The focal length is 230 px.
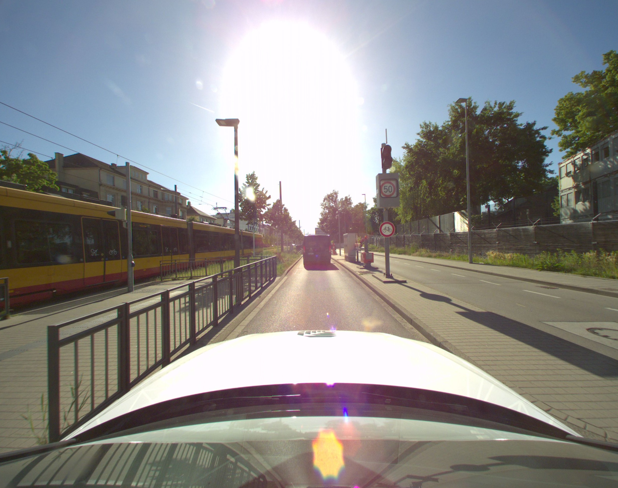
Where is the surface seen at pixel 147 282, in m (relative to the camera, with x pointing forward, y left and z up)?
(10.36, 7.42, -1.74)

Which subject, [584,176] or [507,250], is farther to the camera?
[584,176]

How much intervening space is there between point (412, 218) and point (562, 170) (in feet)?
87.4

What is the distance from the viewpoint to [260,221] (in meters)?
14.5

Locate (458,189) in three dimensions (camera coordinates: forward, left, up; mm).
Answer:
(23934, -14989, 5431)

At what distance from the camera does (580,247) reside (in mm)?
10029

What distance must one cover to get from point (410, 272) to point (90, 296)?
12.7m

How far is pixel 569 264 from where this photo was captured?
9.85 metres

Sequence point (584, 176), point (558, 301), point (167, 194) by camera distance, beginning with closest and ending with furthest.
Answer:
point (558, 301) < point (584, 176) < point (167, 194)

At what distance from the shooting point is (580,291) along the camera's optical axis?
269 inches

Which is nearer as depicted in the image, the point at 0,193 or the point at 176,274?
the point at 0,193

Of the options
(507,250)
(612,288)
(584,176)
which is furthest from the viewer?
(584,176)

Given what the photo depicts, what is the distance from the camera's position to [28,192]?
21.2 feet

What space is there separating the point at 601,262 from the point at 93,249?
760 inches

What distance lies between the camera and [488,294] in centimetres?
652

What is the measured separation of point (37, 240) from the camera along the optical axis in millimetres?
7050

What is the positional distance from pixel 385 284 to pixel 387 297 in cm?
167

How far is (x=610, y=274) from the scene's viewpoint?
8.16 metres

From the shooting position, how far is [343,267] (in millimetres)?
14023

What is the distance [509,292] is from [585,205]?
22.3 m

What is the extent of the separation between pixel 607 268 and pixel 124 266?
1881 cm

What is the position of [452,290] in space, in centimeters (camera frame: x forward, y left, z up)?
(720, -434, -146)

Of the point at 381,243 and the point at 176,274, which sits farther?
the point at 381,243
